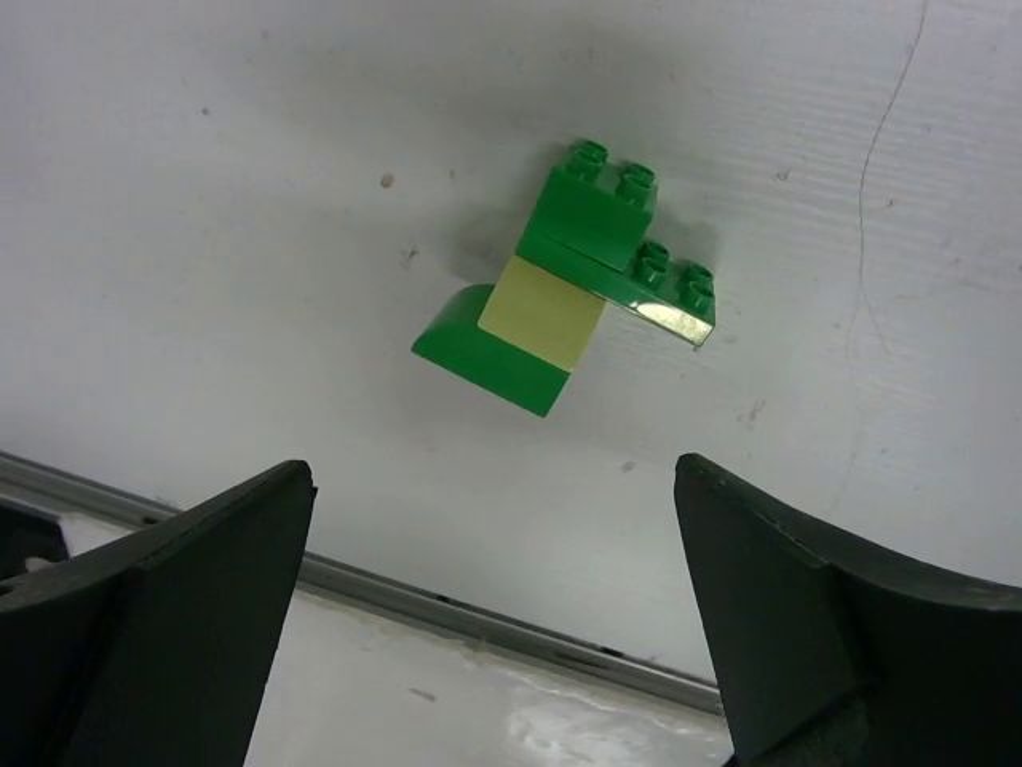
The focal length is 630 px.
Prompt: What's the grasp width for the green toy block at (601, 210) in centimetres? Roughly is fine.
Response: 3 cm

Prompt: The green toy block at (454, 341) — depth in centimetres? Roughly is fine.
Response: 19 cm

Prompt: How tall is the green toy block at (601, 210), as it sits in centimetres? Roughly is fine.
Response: 3 cm

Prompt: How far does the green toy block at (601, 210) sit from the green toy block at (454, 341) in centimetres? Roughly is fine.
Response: 6 cm

